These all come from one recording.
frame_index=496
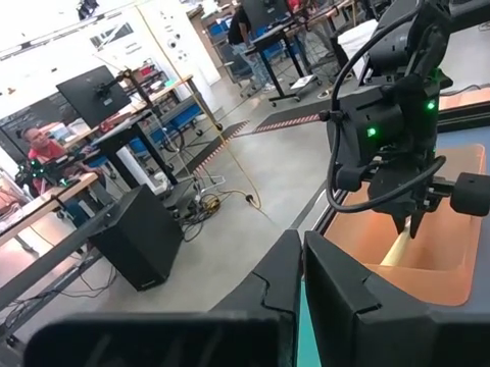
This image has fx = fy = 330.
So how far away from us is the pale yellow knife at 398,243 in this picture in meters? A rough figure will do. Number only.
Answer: 0.5
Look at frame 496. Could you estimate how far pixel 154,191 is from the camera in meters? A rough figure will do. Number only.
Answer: 3.6
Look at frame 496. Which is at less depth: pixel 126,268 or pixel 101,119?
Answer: pixel 126,268
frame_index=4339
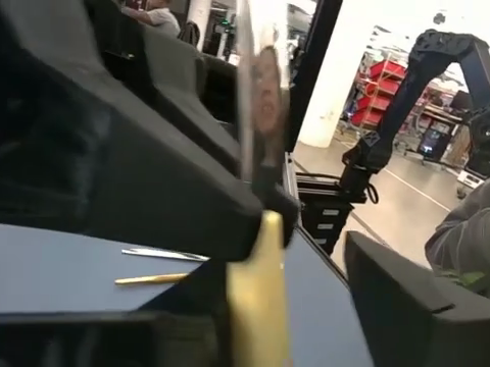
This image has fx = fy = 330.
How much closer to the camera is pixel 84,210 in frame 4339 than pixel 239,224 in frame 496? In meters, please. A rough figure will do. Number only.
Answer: 2.5
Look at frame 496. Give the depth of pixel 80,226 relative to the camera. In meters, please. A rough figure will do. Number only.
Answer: 2.5
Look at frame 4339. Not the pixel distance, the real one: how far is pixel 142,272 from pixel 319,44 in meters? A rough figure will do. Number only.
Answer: 0.5
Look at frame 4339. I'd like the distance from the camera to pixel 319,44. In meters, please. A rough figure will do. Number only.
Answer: 0.6
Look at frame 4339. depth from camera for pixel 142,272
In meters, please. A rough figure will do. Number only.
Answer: 0.4
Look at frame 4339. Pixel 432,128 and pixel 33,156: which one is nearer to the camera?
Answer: pixel 33,156
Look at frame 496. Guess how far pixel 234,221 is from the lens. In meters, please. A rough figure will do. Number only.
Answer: 2.7
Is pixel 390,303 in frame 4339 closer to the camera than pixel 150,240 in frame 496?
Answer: yes
